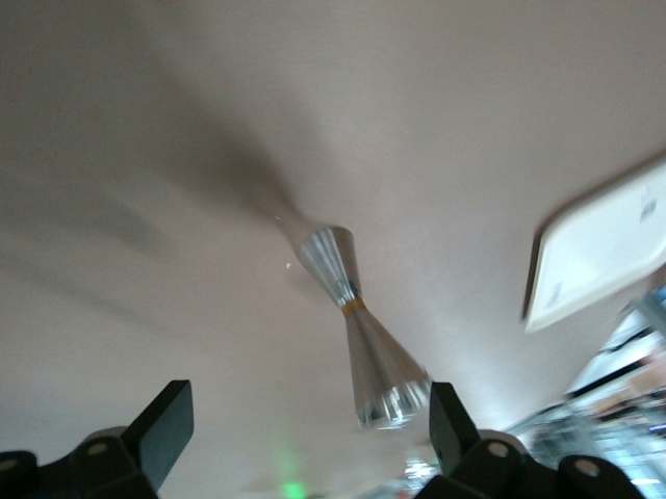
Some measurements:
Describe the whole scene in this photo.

A shiny metal double-ended jigger, shaped like an hourglass, is on a plain pale surface, with dark gripper fingers at the bottom corners. A white tray-like object with rounded corners is partly visible at the right edge. A cluttered, blurry background shows at the lower right, and a green glow appears near the bottom.

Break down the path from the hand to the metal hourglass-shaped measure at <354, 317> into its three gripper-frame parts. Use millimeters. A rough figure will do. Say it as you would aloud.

right by twenty-one millimetres, up by twenty millimetres and forward by sixty-nine millimetres

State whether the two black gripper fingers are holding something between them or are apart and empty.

The gripper fingers are apart, with nothing held between them.

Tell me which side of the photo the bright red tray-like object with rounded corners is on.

The tray-like object with rounded corners is on the right side, but it is white rather than bright red.

